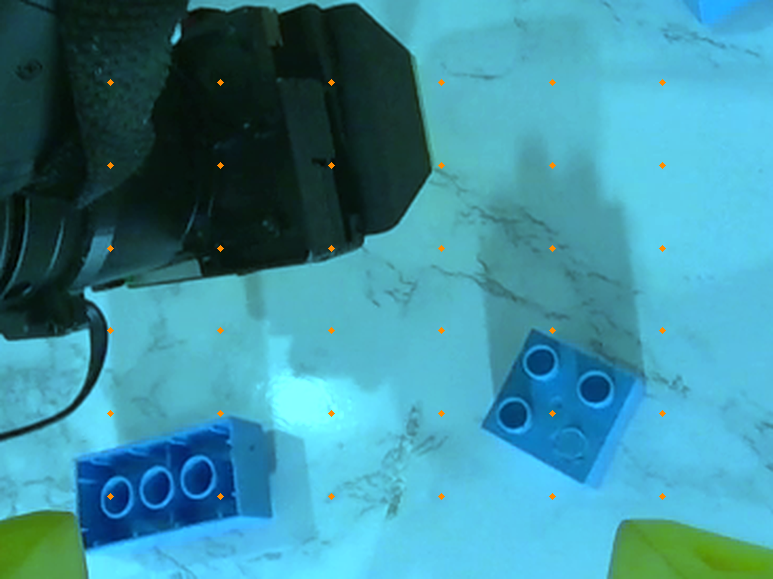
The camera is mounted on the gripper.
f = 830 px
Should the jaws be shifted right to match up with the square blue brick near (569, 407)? yes
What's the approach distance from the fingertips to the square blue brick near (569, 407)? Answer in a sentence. Along the tool axis, the square blue brick near (569, 407) sits beyond the tool tip by 0.113 m.
